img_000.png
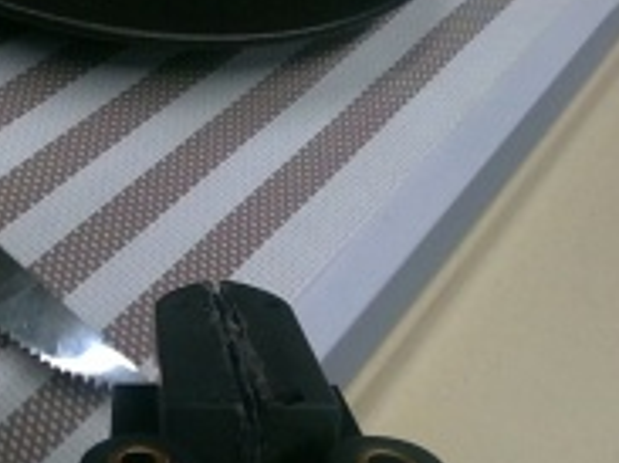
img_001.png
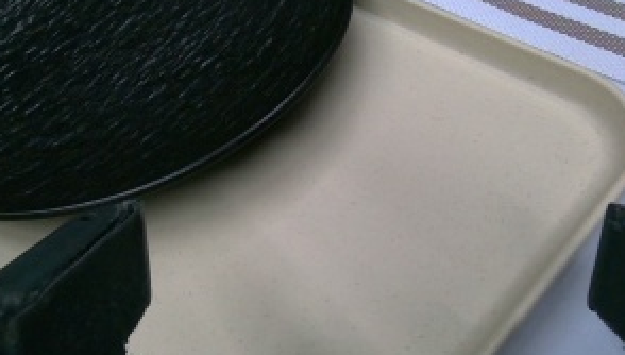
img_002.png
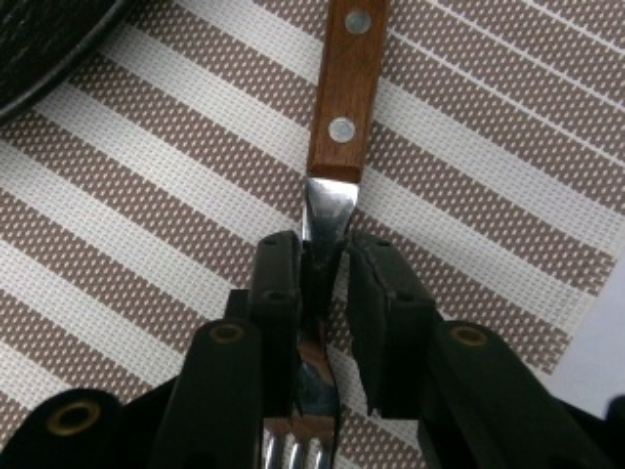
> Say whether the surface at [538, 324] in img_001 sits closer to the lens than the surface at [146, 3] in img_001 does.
yes
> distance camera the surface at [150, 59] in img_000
The distance between the camera and the surface at [150, 59] in img_000 comes out to 204 millimetres.
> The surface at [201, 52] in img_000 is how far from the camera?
Relative to the camera, the surface at [201, 52] in img_000 sits at a depth of 211 millimetres.
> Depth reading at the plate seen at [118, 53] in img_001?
The photo places the plate seen at [118, 53] in img_001 at a depth of 214 millimetres.
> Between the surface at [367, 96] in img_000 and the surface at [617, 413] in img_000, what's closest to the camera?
Between the surface at [367, 96] in img_000 and the surface at [617, 413] in img_000, the one that comes first in depth is the surface at [617, 413] in img_000.
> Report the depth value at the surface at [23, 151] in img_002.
The z-distance from the camera to the surface at [23, 151] in img_002 is 109 millimetres.
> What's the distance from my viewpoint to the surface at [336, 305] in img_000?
The surface at [336, 305] in img_000 appears at a camera distance of 173 millimetres.
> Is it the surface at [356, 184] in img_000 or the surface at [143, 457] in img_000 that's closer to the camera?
Depth-wise, of the surface at [356, 184] in img_000 and the surface at [143, 457] in img_000, the nearer is the surface at [143, 457] in img_000.
